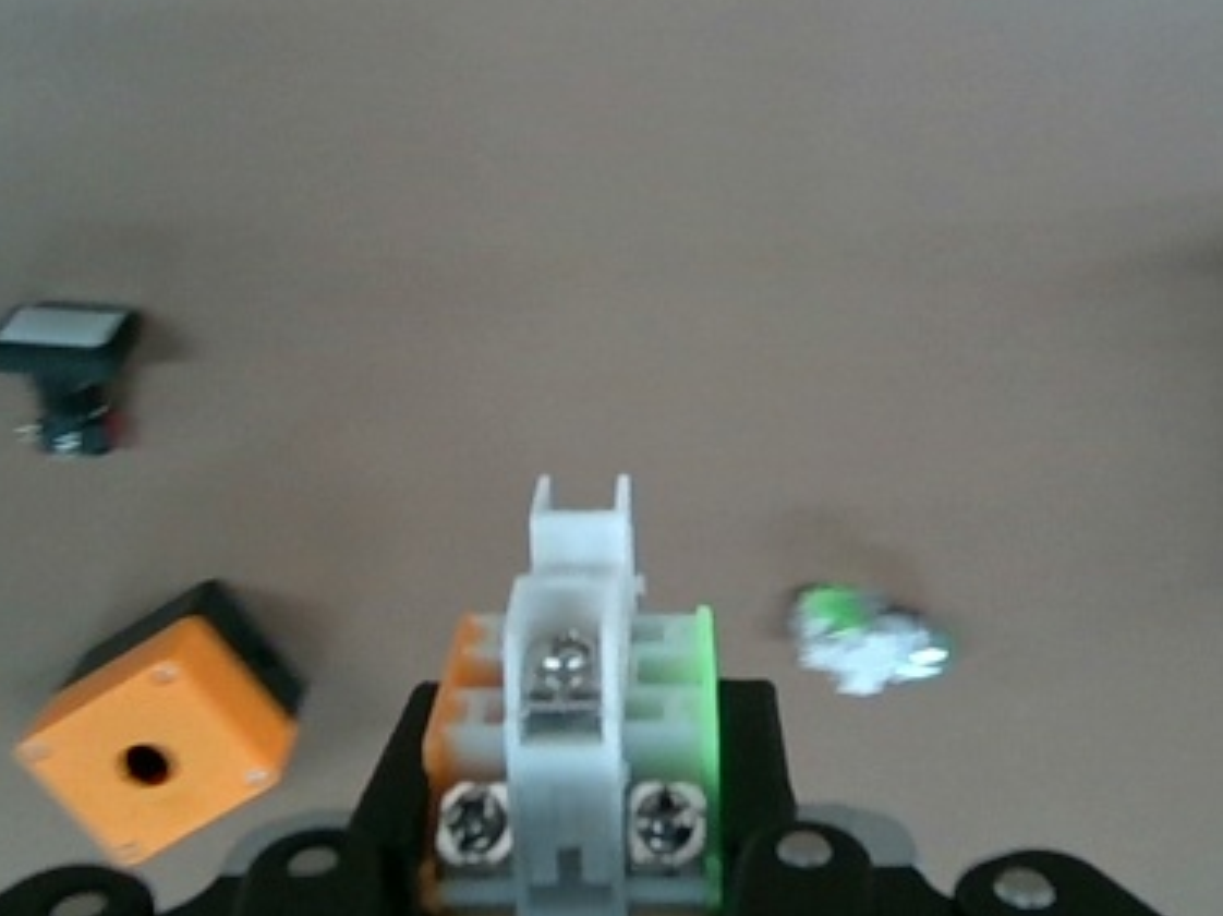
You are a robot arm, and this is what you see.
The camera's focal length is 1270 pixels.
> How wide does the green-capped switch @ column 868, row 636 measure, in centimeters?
4.6
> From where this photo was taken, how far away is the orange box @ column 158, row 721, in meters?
0.493
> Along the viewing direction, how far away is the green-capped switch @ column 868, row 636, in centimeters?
53.6
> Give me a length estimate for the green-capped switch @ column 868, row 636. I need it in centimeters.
6.8
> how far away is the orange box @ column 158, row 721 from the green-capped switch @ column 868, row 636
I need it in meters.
0.288
